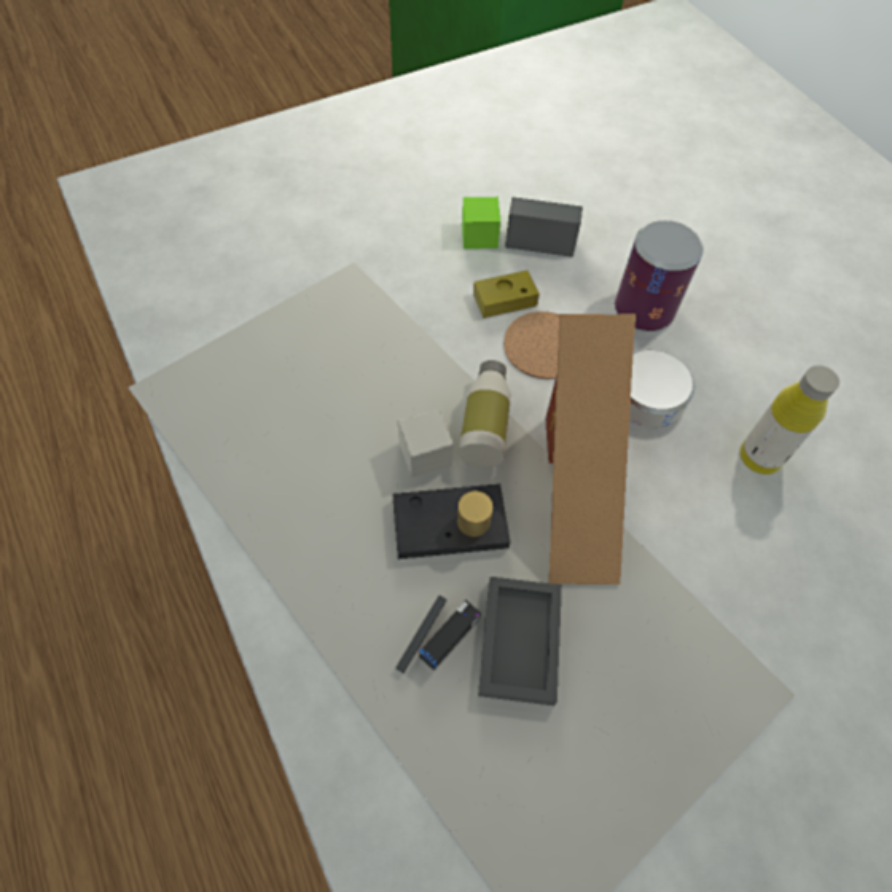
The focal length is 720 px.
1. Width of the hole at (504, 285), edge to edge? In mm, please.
20
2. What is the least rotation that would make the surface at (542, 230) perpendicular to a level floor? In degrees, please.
0
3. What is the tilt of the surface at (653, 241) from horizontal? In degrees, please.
0
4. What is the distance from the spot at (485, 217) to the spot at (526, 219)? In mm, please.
51
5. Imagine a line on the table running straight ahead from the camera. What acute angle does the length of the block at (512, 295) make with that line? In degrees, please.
71
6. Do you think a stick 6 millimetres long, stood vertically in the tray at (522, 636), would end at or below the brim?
yes
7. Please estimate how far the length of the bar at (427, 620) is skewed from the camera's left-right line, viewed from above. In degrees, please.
60
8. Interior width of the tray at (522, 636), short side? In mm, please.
50
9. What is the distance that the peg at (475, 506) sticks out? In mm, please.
34
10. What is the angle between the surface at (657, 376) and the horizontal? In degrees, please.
0
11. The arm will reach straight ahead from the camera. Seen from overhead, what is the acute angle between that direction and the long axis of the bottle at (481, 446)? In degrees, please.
6
